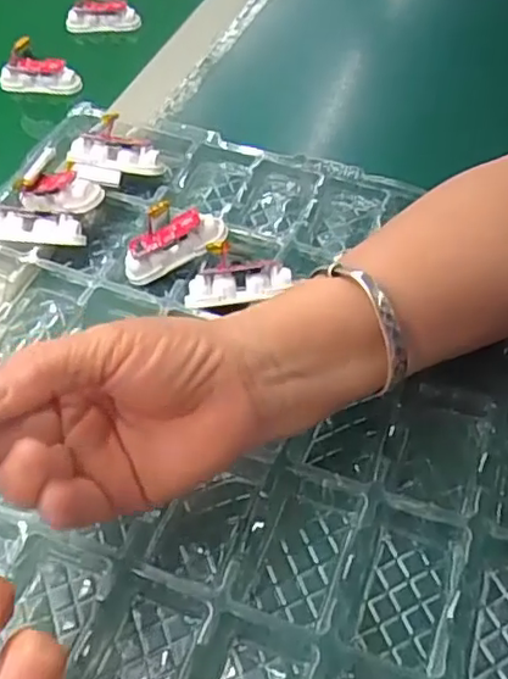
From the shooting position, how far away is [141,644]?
301 millimetres

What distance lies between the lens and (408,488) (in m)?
0.330

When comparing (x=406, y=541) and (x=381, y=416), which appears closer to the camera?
(x=406, y=541)

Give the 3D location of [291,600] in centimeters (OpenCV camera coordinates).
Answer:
(1.6, 11.0, 30.7)

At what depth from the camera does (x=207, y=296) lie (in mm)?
385

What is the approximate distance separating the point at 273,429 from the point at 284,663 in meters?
0.091

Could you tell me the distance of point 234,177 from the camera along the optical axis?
1.512ft

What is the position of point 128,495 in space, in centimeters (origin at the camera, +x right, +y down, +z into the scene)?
(-4.9, 6.1, 28.5)

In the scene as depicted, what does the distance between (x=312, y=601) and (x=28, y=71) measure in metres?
0.445

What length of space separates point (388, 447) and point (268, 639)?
101mm

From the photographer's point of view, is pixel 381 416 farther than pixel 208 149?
No

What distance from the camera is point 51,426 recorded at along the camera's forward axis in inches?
11.29

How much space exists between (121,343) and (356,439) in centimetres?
13.9

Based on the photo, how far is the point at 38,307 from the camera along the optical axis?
0.404 metres

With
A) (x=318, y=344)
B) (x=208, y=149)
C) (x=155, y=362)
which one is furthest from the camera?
(x=208, y=149)

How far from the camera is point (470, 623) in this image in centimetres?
28.8

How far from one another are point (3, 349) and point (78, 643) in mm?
162

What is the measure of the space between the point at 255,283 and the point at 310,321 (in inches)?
3.48

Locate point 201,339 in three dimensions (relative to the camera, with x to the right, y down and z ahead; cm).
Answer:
(-2.1, 0.0, 28.3)

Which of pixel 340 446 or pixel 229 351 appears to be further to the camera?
pixel 340 446

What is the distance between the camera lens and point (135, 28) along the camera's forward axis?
0.601m

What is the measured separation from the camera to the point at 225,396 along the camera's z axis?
284mm

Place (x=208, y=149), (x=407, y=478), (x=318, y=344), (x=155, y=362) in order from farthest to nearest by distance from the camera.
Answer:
(x=208, y=149)
(x=407, y=478)
(x=318, y=344)
(x=155, y=362)
